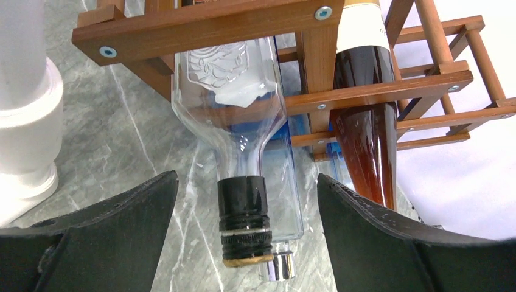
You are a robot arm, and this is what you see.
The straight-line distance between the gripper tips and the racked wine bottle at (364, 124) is 15.1 cm.
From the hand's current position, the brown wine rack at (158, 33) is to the left.
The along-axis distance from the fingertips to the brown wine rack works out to 3.5 cm.
